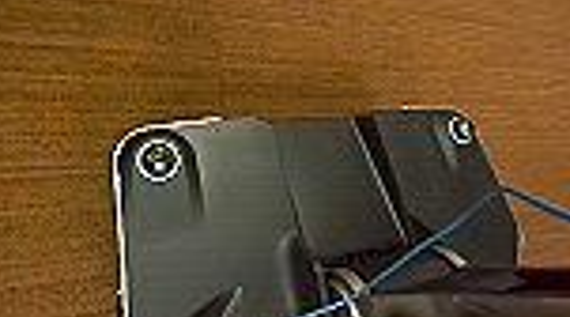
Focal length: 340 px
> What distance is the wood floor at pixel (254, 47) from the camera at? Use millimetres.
It's roughly 858 millimetres from the lens.
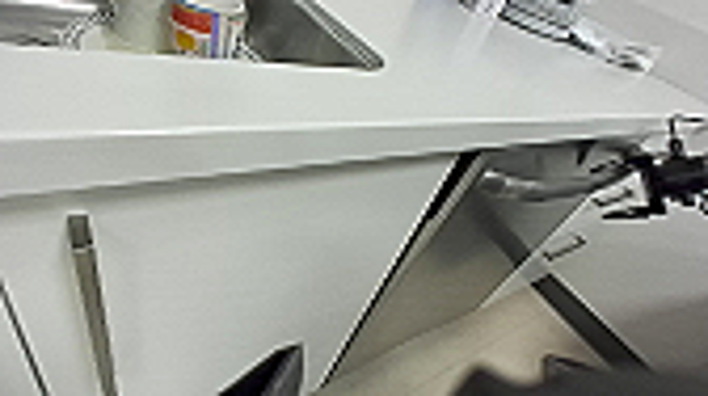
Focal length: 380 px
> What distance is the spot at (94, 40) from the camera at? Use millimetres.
It's roughly 535 millimetres from the lens.
